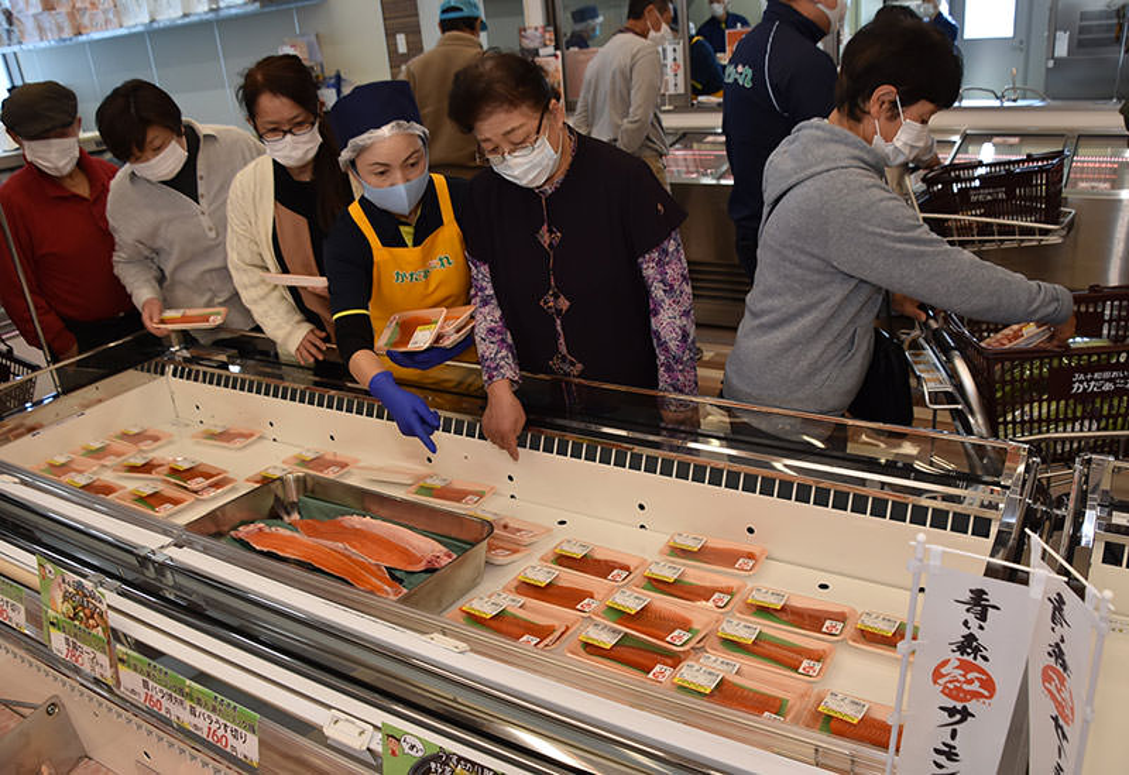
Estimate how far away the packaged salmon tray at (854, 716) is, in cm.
123.9
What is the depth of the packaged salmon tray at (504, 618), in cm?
155.1
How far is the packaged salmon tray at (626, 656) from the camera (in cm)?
143.3
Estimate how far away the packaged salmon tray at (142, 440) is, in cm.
254.0
